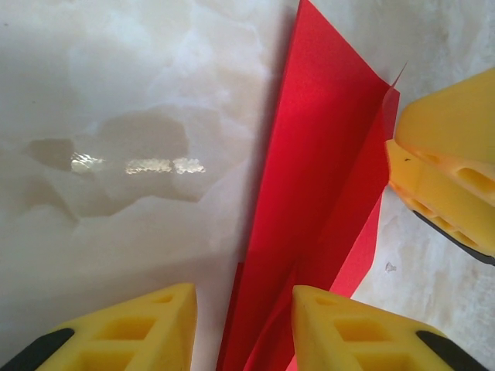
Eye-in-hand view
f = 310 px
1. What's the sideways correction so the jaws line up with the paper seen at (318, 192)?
Probably 3.1cm to the right.
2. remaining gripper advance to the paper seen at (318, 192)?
Around 4.8cm to go.
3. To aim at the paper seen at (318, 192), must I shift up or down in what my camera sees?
That's a move up.
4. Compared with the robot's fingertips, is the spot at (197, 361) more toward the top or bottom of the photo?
The spot at (197, 361) is closer to the bottom edge than the robot's fingertips.
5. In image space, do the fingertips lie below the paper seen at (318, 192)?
Yes.
